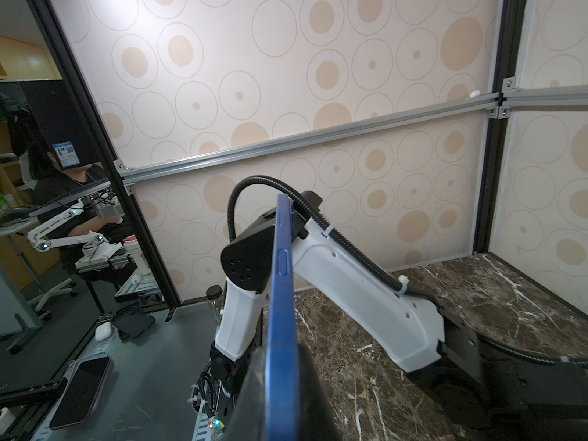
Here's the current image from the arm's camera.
[INFO] deeper of the spot at pixel (x=533, y=349) and the spot at pixel (x=125, y=156): the spot at pixel (x=125, y=156)
[INFO] the spot at pixel (x=434, y=164) / the spot at pixel (x=369, y=119) distance: 0.244 m
[INFO] the spot at pixel (x=154, y=303) depth value: 0.825 m
[INFO] depth to the spot at pixel (x=195, y=22): 0.545 m
[INFO] the spot at pixel (x=154, y=303) ↔ the spot at pixel (x=533, y=349) distance: 1.005 m
[INFO] camera-to-spot at pixel (x=369, y=119) distance: 0.652 m
[INFO] proximity winner the spot at pixel (x=434, y=164) vs the spot at pixel (x=401, y=71): the spot at pixel (x=401, y=71)
